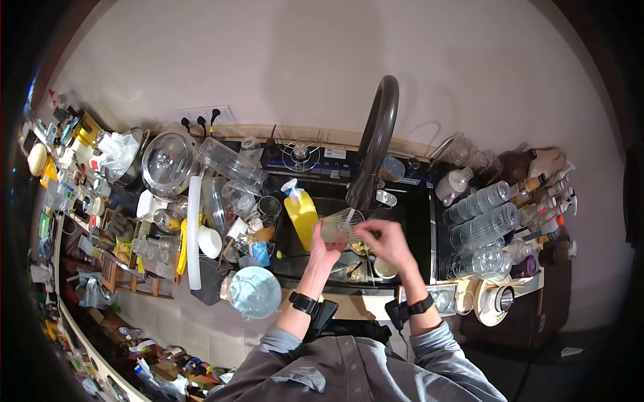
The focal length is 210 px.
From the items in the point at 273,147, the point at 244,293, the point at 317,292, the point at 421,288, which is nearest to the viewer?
the point at 421,288

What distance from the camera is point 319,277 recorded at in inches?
16.29

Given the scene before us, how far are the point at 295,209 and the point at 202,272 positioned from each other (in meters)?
0.335

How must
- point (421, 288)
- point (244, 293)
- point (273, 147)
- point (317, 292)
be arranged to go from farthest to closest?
point (273, 147), point (244, 293), point (317, 292), point (421, 288)

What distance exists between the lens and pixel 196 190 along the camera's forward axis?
49.9cm

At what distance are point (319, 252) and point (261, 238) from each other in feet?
0.888

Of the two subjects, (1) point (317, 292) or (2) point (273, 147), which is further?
(2) point (273, 147)

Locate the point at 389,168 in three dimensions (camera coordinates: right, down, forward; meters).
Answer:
(0.187, -0.083, 0.593)

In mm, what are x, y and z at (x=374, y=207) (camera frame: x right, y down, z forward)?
(143, 34, 597)

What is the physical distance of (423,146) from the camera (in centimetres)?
65.3

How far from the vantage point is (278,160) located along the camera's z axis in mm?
615

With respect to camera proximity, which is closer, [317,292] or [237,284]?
[317,292]

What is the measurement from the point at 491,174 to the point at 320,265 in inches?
27.01

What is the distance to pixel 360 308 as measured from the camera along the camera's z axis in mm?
502

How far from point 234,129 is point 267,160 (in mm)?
186

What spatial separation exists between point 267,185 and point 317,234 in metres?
0.272

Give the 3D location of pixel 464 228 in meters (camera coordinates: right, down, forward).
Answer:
(0.395, 0.094, 0.488)

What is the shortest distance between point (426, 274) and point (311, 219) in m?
0.413

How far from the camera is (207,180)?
52.7 cm

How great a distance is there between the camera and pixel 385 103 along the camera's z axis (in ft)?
0.882

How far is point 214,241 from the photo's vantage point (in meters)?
0.469

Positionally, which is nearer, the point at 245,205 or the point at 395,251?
the point at 395,251

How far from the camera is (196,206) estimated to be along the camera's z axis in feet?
1.623
